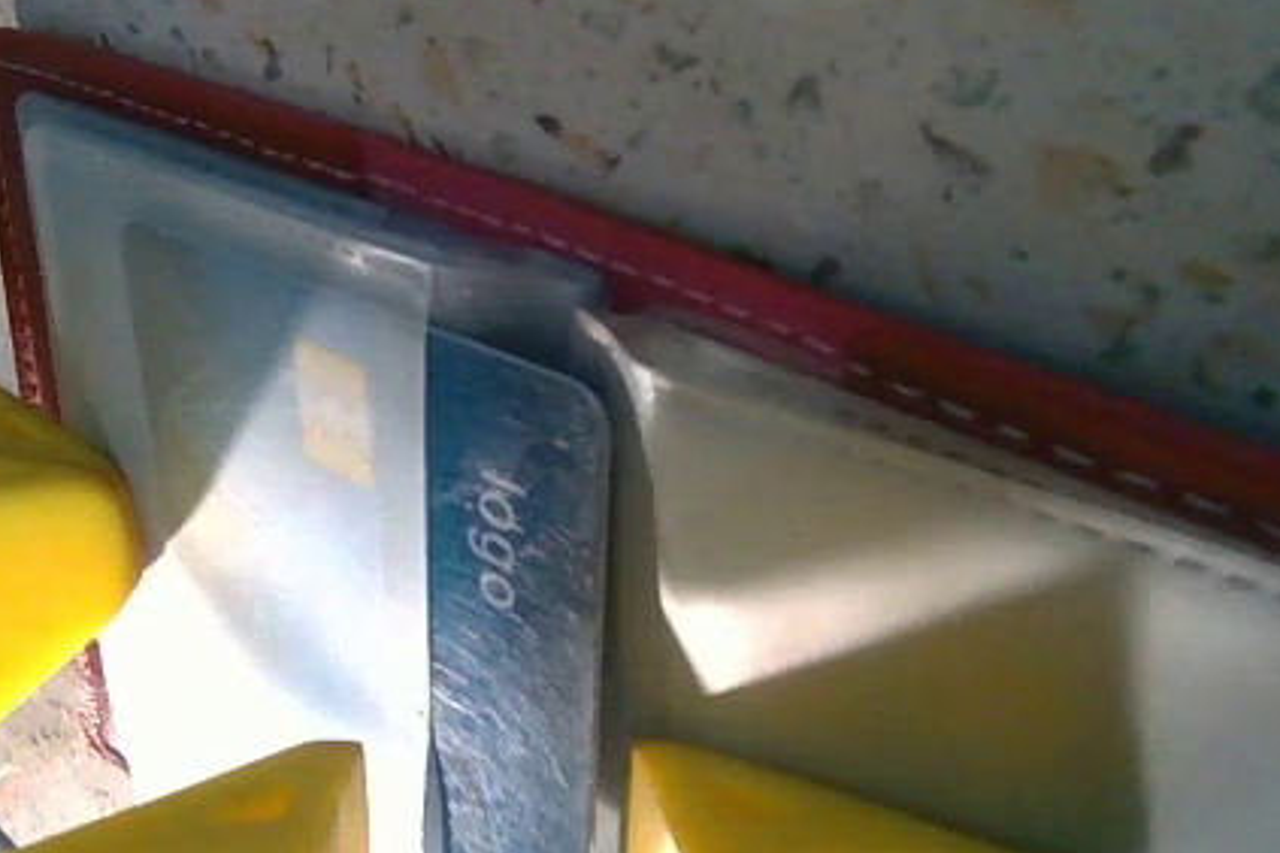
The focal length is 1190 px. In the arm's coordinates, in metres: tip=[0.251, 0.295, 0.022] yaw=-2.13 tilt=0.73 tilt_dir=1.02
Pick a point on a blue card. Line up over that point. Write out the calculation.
Blue card: at (518, 530)
Going straight down, the gripper lands at: (528, 770)
Offset right in the picture ≈ 0.000 m
Offset up in the picture ≈ 0.023 m
Picture right, in the arm's axes = (cos(yaw), sin(yaw)) = (cos(-2.13), sin(-2.13)) = (-0.531, -0.848)
Picture up, in the arm's axes = (-sin(yaw), cos(yaw)) = (0.848, -0.531)
Move = offset right * picture right + offset up * picture up = 0.000 * (-0.531, -0.848) + 0.023 * (0.848, -0.531) = (0.020, -0.012) m
Target = tip + move = (0.251, 0.295) + (0.020, -0.012) = (0.271, 0.283) m
Length of the move = sqrt(0.020^2 + (-0.012)^2) = 0.023 m
Already lined up (within 0.02 m)? 0.023 >= 0.02, so no
